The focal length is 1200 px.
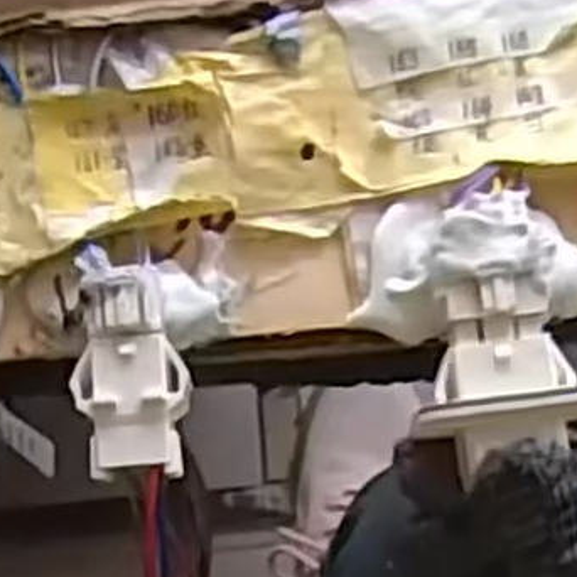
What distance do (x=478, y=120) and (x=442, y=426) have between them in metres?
0.08

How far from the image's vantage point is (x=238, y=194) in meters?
0.29

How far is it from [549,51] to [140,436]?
0.454 ft

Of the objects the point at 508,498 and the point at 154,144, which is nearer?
the point at 508,498

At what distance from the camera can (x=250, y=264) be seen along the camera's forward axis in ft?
0.96

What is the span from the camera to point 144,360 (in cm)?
26.9

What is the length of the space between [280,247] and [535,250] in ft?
0.20

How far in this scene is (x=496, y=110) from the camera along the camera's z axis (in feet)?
0.98

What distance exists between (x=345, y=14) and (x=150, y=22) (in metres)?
0.05

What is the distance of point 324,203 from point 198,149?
0.03m

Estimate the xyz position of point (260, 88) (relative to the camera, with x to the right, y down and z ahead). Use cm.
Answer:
(-0.7, -4.8, 30.0)

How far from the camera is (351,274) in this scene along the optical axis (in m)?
0.29

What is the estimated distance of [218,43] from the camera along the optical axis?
0.30 m

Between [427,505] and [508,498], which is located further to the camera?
[427,505]

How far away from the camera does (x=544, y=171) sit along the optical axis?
0.966ft

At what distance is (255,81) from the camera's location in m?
0.30

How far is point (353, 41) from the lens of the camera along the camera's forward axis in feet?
1.00

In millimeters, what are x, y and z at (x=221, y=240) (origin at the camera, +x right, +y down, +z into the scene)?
(-16, -11, 295)

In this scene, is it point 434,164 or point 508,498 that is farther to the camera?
point 434,164

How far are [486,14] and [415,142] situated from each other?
38mm

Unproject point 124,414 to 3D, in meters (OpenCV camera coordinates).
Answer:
(-0.036, 0.028, 0.265)
